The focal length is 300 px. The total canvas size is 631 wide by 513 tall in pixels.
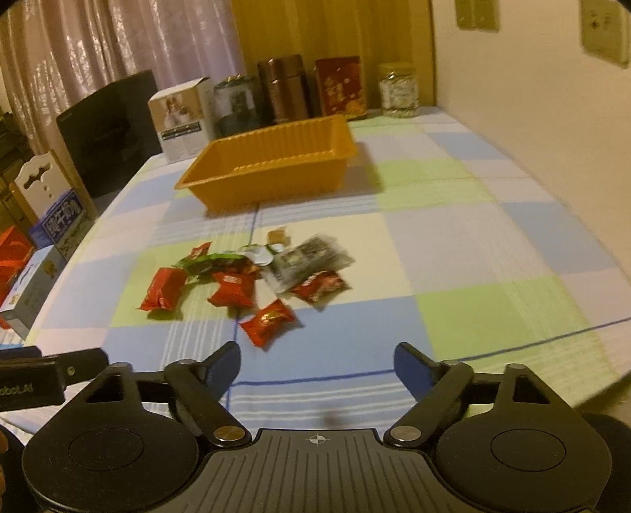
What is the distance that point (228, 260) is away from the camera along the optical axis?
1.020ft

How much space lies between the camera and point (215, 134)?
2.245 ft

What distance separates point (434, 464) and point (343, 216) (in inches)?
13.93

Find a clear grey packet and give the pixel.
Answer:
(308,260)

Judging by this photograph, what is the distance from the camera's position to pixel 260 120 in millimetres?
678

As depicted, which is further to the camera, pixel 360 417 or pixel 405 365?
pixel 360 417

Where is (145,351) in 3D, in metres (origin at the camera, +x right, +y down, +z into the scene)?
(-0.179, 0.096, 0.267)

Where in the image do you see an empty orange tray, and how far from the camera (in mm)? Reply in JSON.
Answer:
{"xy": [274, 174], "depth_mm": 404}

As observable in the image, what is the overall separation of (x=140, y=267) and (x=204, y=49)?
4.749 ft

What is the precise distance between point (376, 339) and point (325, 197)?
0.245 metres

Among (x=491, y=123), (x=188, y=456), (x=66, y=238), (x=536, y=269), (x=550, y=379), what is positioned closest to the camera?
(x=188, y=456)

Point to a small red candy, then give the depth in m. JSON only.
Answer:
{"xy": [270, 320], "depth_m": 0.257}

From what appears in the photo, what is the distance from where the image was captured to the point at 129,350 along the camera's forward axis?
268mm

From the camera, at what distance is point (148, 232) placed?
44.7 cm

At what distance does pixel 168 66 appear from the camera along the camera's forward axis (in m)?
1.248

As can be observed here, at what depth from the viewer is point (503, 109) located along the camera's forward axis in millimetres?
441

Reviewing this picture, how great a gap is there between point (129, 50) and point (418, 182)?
172.9 cm

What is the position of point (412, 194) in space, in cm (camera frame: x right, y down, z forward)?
(13.7, -9.0, 40.5)

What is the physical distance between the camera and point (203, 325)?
28.4 cm

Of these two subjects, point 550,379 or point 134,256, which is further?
point 134,256
